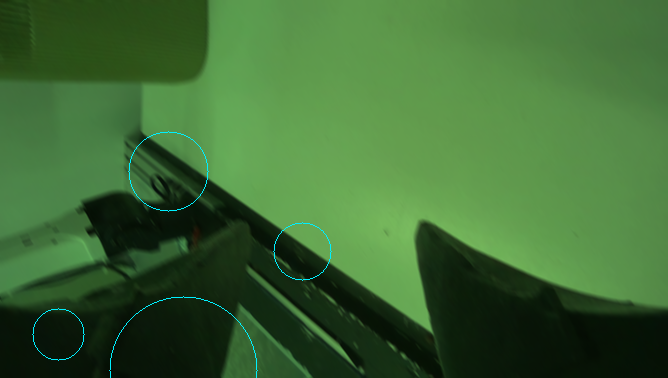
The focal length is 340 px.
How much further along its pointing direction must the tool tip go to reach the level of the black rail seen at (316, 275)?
9.7 cm.
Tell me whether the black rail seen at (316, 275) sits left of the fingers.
Yes.
